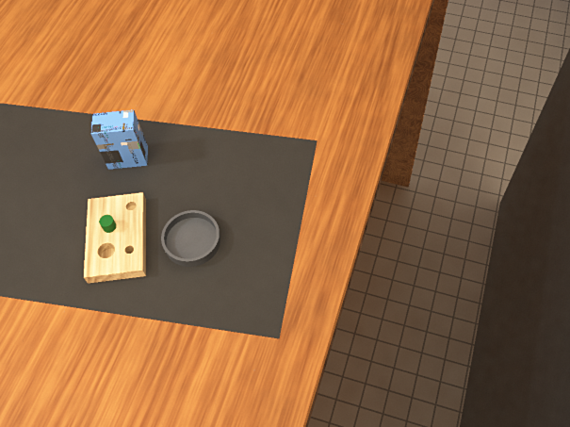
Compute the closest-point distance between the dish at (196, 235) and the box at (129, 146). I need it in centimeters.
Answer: About 9 cm
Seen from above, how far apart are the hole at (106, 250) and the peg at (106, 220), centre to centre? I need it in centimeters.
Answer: About 3 cm
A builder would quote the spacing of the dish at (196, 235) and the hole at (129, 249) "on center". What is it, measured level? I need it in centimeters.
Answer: About 7 cm
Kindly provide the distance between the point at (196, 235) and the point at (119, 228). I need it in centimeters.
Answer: About 8 cm
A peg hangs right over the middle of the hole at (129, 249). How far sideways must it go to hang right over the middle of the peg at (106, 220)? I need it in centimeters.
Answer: About 4 cm
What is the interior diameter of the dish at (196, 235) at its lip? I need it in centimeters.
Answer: About 6 cm
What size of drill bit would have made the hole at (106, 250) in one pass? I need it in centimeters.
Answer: About 2 cm
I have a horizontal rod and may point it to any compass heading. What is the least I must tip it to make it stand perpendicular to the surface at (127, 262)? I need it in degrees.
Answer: About 90 degrees
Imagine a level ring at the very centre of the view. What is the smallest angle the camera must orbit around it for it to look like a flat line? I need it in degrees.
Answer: About 59 degrees
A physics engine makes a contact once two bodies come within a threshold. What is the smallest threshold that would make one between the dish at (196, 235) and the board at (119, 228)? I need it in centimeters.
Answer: About 2 cm
